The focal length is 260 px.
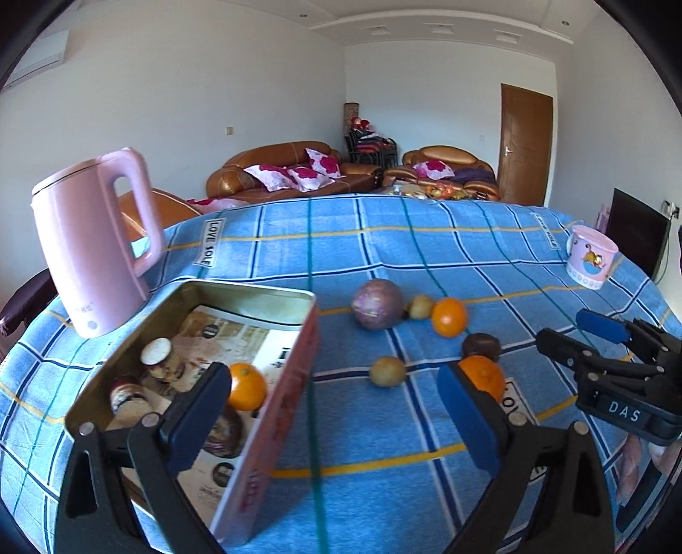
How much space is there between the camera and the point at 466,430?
0.243 feet

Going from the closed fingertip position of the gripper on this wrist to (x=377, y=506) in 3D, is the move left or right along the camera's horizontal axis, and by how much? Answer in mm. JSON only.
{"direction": "right", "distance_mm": 26}

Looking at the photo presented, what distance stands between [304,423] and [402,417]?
69mm

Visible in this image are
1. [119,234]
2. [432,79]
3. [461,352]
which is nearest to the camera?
[461,352]

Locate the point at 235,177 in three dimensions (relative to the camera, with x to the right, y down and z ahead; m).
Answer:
(-0.892, -1.032, 2.081)

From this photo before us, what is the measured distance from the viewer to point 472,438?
68 millimetres

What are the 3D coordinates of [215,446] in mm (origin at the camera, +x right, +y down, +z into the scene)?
(-78, 103, 137)

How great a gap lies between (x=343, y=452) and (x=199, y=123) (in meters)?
2.706

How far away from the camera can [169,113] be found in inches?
60.42

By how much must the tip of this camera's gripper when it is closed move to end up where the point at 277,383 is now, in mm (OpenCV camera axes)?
(-32, 18, 11)

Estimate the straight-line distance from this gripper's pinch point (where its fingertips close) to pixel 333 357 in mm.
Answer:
88

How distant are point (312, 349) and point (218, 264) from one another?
218 mm

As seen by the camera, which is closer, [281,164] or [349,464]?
[349,464]

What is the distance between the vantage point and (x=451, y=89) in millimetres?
2795

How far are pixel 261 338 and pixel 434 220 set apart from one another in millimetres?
320

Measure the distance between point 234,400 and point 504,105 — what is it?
456.5cm

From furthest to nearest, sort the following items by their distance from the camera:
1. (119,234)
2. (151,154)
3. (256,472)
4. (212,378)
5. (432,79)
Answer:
(432,79) > (151,154) > (119,234) > (256,472) > (212,378)

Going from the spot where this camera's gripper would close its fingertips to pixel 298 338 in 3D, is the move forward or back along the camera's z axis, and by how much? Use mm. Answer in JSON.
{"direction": "forward", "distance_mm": 40}

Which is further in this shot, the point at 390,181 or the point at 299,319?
the point at 390,181

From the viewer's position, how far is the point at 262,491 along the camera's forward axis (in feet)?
0.387

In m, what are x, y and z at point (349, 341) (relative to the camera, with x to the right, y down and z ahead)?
(0.014, 0.045, 0.231)

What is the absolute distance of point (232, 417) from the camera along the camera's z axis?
149 mm

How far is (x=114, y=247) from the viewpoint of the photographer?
0.235 meters

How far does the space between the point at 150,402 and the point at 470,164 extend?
3986 mm

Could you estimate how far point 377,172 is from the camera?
127.28 inches

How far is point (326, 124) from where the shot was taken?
340.5 centimetres

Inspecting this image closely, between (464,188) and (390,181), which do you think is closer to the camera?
(464,188)
